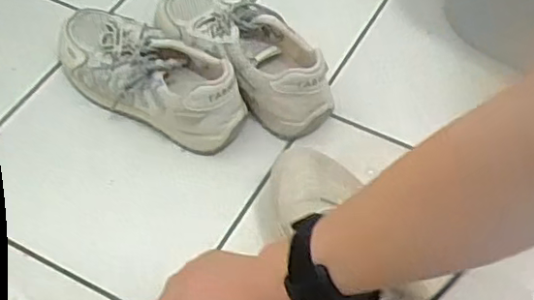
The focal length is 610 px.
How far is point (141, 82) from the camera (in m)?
0.624
